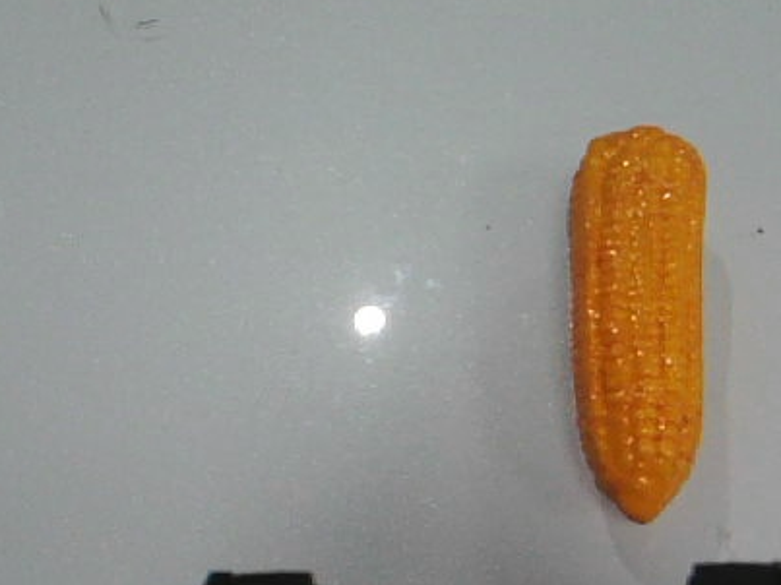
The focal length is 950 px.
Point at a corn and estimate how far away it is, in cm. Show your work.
Pixel: (638, 188)
Endpoints: (637, 128), (637, 522)
Span in the image = 522 − 128 = 394 px
Real span ≈ 13.1 cm
Distance = focal length × real span ÷ span in the image = 950 × 13.1 ÷ 394 = 31.6 cm
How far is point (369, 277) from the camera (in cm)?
35.0
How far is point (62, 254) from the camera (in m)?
0.364
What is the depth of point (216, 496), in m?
0.315
